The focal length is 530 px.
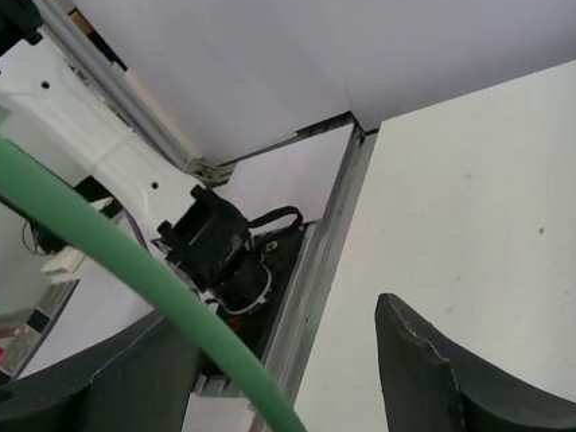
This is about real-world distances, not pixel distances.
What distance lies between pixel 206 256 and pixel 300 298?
0.122 metres

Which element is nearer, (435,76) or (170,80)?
(435,76)

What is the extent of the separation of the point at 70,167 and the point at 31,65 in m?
1.450

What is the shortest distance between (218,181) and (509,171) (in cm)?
49.4

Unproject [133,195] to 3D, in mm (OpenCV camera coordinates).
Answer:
(-139, -18, 483)

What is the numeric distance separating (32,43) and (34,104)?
5.2cm

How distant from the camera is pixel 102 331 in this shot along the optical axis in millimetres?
753

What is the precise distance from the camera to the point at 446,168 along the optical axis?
578 millimetres

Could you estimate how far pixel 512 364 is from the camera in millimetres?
374

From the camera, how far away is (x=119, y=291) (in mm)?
812

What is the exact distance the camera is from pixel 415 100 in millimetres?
724

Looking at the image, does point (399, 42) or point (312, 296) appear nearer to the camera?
point (312, 296)

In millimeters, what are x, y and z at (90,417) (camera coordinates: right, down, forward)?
(-28, 28, 73)

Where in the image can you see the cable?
[82, 214]

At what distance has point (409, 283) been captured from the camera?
488 millimetres

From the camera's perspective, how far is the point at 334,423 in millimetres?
425

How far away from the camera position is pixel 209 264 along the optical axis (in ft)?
1.678

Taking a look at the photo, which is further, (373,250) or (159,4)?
(159,4)
